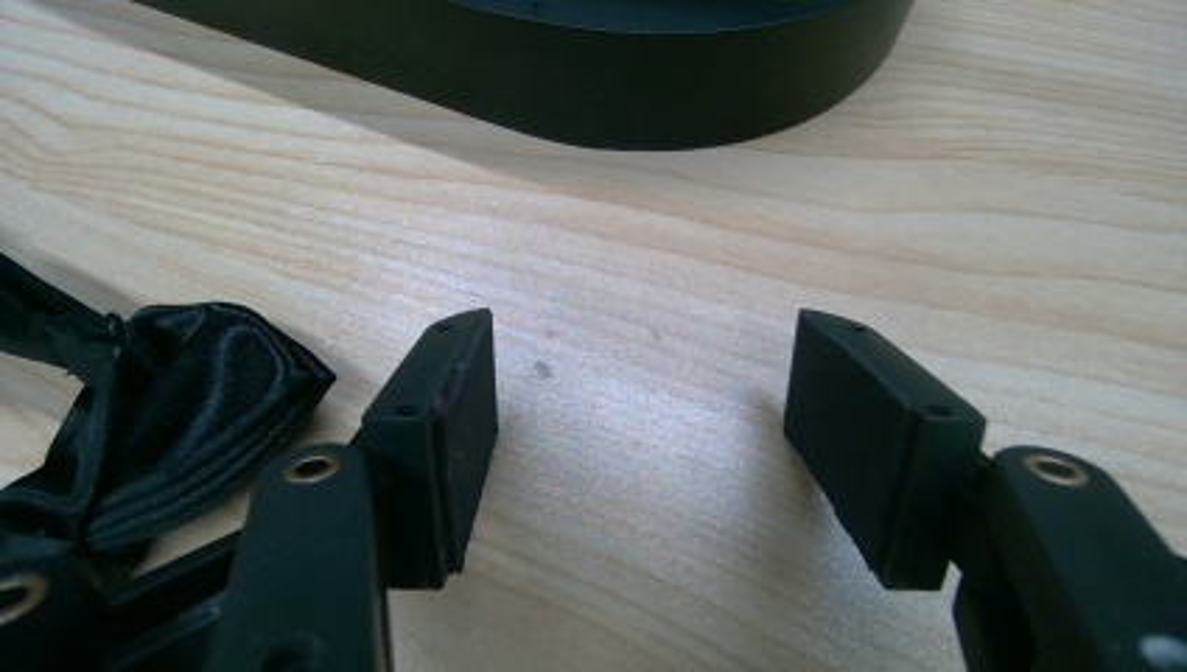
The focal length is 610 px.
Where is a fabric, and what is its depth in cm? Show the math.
Position in the image: (202, 390)
Opposite edges: (116, 554), (169, 305)
Size in pixels = √((169 − 116)² + (554 − 305)²) = 255 px
Actual size ≈ 4.3 cm
Depth = focal length × actual size ÷ size in pixels = 610 × 4.3 ÷ 255 = 10.3 cm
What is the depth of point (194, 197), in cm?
13.6
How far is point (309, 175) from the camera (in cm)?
14.0
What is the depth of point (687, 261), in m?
0.13
